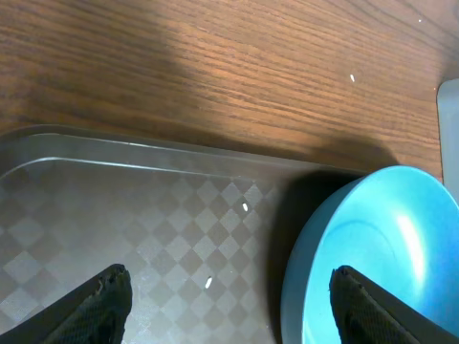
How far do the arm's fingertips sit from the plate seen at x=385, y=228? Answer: 232 millimeters
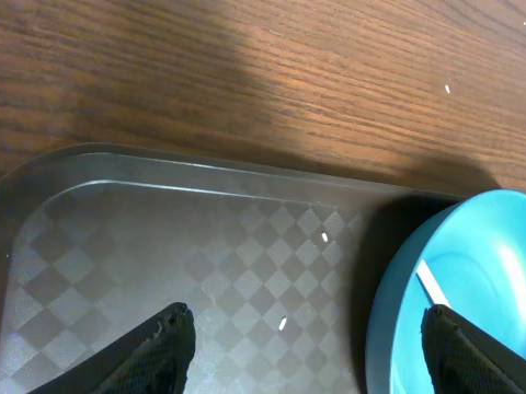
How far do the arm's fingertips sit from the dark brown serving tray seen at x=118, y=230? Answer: 113 millimeters
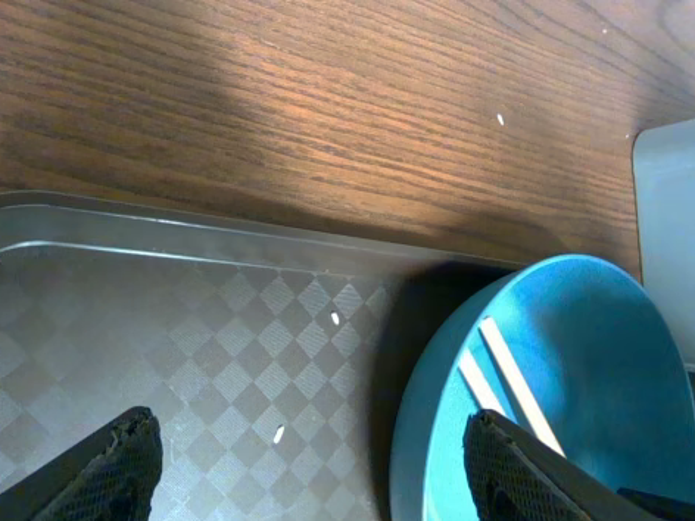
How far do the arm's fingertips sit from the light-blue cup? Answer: 238 millimeters
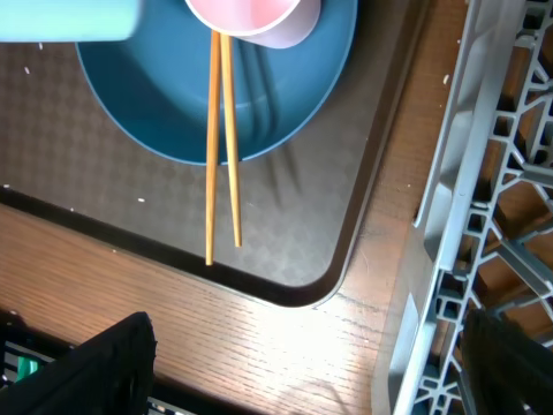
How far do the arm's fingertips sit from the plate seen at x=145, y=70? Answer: 278 millimeters
